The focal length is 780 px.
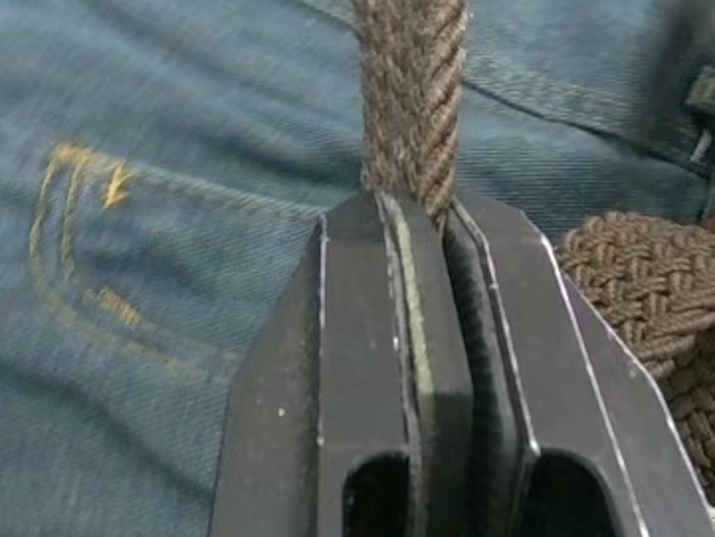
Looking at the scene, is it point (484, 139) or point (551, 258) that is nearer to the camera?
point (551, 258)

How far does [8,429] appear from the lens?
14.3 centimetres

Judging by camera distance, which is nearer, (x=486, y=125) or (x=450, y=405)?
(x=450, y=405)

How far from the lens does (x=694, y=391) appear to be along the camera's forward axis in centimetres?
13.5

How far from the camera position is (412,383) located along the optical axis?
63 millimetres

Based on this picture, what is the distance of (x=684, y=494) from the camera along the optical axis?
0.06 m

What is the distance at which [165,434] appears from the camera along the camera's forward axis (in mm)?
146

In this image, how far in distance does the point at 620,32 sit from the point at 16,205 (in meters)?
0.16

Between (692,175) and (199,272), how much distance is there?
0.400 ft

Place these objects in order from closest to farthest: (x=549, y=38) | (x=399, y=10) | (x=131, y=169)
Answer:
(x=399, y=10) < (x=131, y=169) < (x=549, y=38)

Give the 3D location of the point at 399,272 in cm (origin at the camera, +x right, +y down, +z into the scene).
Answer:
(0.4, 0.0, 7.2)

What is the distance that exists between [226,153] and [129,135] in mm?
22

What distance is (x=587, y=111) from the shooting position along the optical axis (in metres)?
0.20

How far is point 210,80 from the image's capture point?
0.19 m

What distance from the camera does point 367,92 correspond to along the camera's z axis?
9.7 centimetres

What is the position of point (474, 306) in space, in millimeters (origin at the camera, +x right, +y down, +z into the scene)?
(10, 3, 70)

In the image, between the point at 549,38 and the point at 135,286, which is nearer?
the point at 135,286

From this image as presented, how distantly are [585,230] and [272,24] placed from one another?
0.10 metres

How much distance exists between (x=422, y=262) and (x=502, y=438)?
1.9 cm

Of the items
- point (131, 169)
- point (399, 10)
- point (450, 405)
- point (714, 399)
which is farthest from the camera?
point (131, 169)

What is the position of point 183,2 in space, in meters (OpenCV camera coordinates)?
(-0.045, -0.069, 0.198)

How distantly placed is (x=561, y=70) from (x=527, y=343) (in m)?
0.16

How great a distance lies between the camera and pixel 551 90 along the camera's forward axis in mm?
203
